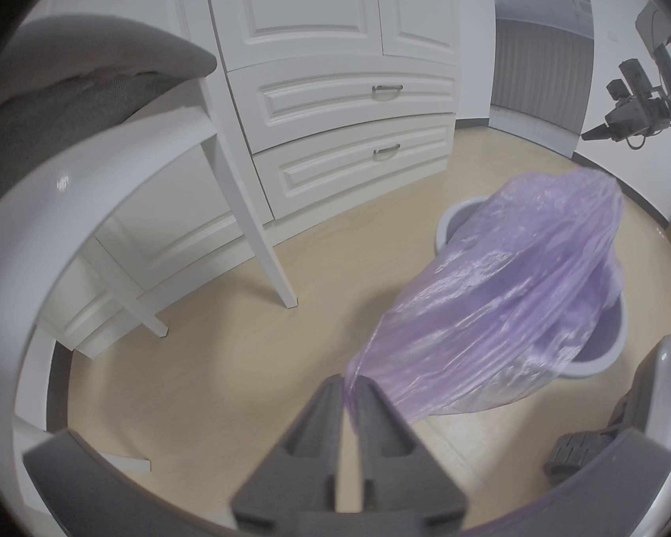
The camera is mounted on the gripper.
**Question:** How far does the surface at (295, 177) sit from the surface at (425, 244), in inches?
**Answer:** about 15.0 in

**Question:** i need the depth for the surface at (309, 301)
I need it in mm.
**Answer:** about 446 mm

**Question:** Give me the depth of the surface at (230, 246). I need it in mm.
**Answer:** about 513 mm

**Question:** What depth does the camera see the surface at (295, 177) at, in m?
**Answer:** about 0.496 m

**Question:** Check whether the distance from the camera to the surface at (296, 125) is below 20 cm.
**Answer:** no

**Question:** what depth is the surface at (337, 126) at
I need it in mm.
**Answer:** about 461 mm

